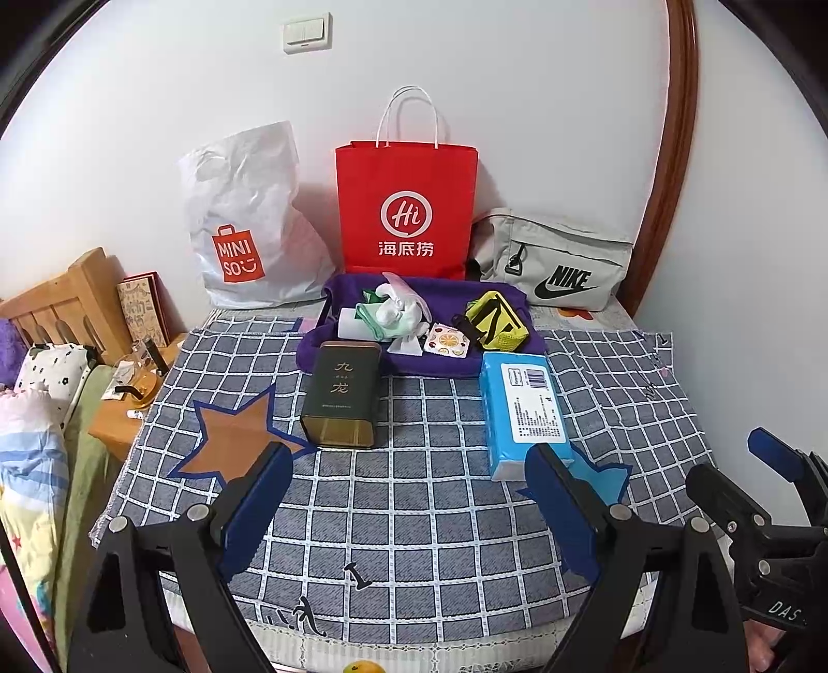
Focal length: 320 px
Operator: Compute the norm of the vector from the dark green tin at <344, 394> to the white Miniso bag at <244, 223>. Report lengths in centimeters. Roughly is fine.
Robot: About 31 centimeters
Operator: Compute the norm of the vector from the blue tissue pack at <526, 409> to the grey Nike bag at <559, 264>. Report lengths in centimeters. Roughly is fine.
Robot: About 34 centimeters
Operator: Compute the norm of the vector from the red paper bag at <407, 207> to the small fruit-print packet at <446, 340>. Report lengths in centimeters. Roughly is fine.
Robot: About 23 centimeters
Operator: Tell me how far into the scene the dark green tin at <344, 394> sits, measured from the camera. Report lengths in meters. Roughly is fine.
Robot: About 0.34 meters
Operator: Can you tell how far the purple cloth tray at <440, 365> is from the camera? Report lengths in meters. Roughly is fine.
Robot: About 0.43 meters
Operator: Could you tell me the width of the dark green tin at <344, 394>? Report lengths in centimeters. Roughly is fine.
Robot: About 8 centimeters
